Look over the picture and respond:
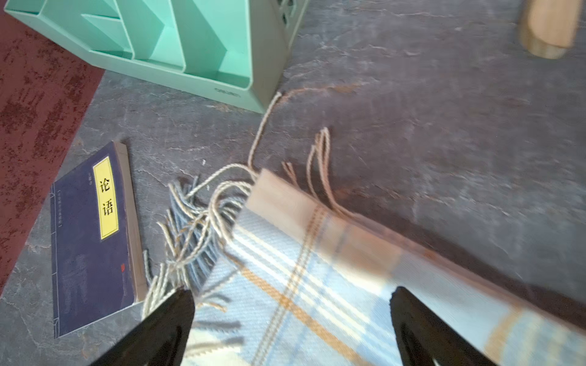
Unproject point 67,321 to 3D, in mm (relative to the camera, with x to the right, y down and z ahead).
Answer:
(-257, 151, 235)

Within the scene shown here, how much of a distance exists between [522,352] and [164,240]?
305 millimetres

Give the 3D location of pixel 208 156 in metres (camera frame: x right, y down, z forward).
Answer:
(-0.095, -0.026, 0.237)

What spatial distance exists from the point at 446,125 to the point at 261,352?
237mm

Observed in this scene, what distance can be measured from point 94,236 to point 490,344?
0.381 m

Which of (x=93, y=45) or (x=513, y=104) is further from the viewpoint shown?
(x=93, y=45)

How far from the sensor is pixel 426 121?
0.182 m

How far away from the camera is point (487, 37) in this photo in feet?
0.593

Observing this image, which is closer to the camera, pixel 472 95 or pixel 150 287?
pixel 472 95

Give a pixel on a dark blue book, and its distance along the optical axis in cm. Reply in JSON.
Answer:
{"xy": [91, 241], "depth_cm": 24.5}

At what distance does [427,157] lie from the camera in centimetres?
17.6

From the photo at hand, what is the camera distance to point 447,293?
13.6 centimetres

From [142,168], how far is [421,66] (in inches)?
12.93

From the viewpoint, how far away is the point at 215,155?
234 millimetres

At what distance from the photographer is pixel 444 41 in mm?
190

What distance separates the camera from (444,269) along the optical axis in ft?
0.464

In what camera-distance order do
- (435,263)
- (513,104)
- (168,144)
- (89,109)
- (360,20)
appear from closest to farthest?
(435,263) → (513,104) → (360,20) → (168,144) → (89,109)

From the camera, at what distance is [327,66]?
0.711ft
